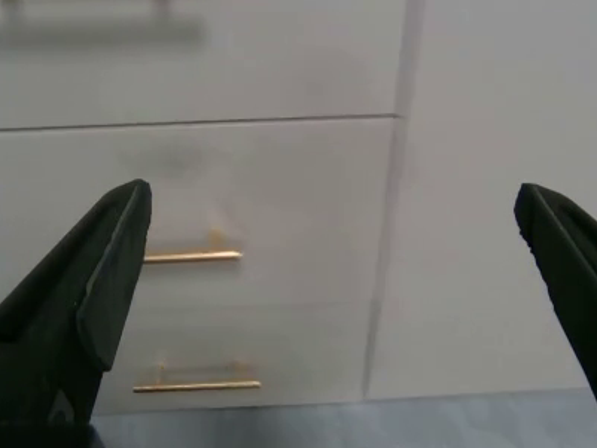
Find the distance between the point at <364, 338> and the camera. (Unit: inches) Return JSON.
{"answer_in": 26}
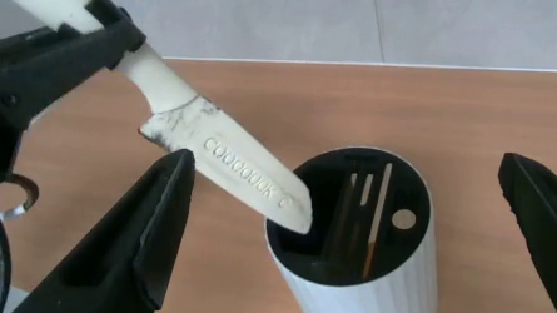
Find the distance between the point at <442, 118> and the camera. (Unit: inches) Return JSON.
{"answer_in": 26}
